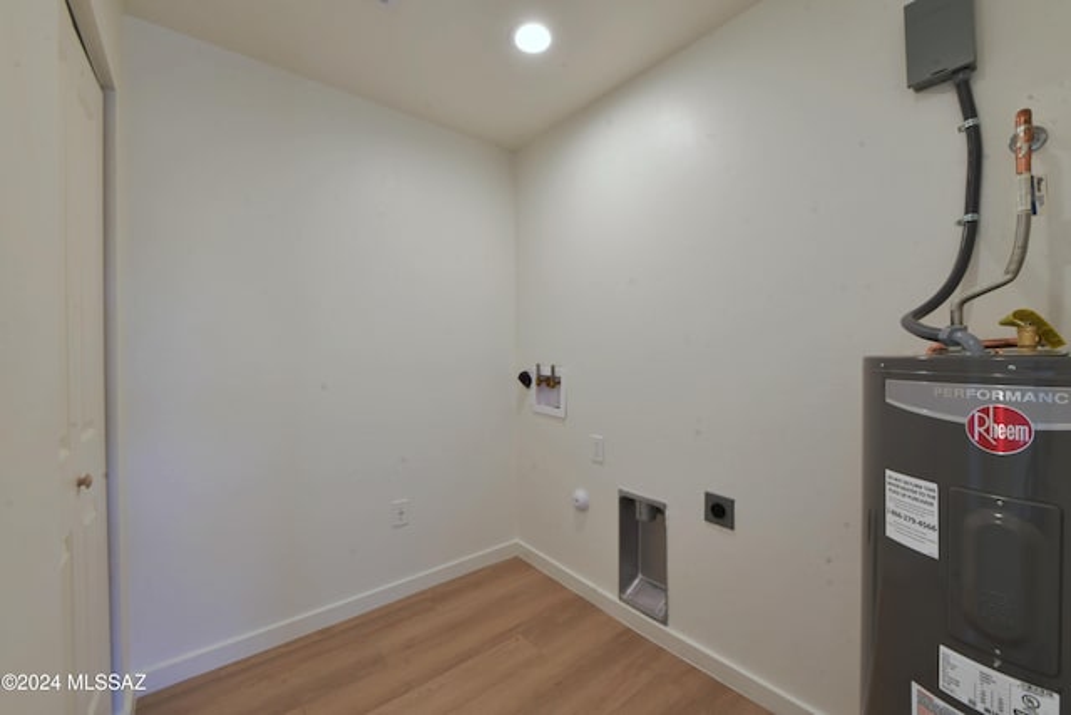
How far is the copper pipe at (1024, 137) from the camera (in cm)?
83.7
